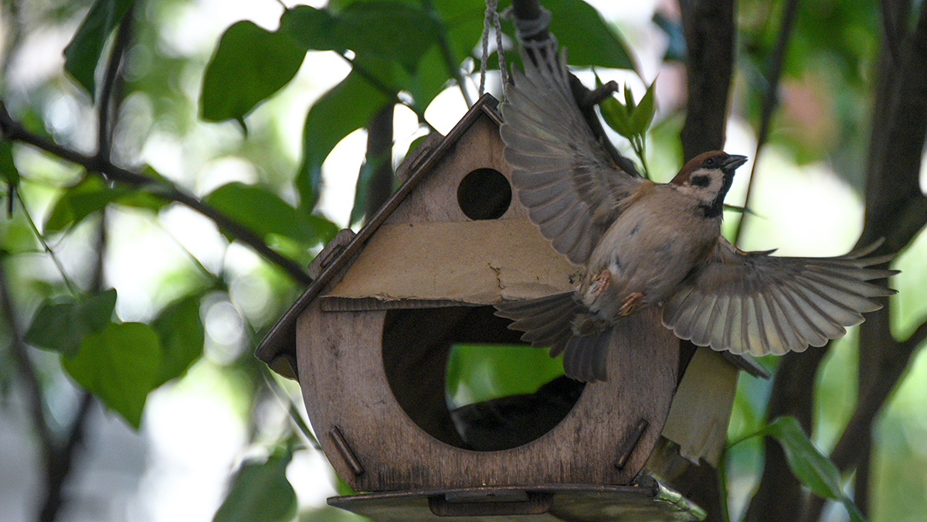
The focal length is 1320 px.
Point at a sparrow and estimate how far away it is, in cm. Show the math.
Pixel: (657, 243)
Edge pixels: (506, 160), (834, 338)
Apparent size = √((834 − 506)² + (338 − 160)²) = 373 px
Actual size ≈ 17.5 cm
Depth = focal length × actual size ÷ apparent size = 1320 × 17.5 ÷ 373 = 61.9 cm
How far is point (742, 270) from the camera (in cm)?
63.1
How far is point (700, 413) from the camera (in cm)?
68.6
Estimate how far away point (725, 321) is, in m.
0.62
